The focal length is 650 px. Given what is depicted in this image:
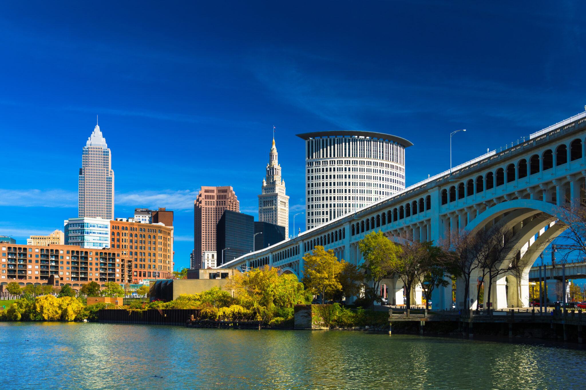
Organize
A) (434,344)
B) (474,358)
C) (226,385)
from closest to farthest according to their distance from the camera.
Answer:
(226,385)
(474,358)
(434,344)

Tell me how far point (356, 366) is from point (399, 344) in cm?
1747

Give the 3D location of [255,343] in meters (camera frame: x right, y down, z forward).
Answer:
(-4.27, 17.20, 75.06)

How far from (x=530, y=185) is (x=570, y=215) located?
11.6m

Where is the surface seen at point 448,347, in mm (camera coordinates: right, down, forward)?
(15597, 15382, 65375)

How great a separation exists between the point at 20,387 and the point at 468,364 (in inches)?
1371

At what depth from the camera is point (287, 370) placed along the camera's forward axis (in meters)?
52.9

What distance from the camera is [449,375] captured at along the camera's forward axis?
4850 cm

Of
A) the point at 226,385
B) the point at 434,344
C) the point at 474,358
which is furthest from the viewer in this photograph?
the point at 434,344

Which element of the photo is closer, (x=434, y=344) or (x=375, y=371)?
(x=375, y=371)

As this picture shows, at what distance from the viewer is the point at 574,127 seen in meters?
68.2

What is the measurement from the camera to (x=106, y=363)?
60.0m

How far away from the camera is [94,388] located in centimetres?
4622

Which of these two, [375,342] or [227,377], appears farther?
[375,342]

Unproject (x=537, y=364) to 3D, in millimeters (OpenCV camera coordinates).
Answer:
(19611, 13617, 52125)

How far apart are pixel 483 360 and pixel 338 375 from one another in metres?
13.6

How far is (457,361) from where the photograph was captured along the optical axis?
5541 centimetres

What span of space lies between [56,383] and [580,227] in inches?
1954

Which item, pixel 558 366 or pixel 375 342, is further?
pixel 375 342

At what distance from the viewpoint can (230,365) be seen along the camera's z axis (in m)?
56.2

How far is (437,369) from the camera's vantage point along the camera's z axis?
51.8 metres

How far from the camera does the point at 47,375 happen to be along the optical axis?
53.5 meters

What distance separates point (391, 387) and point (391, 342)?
29.4 meters
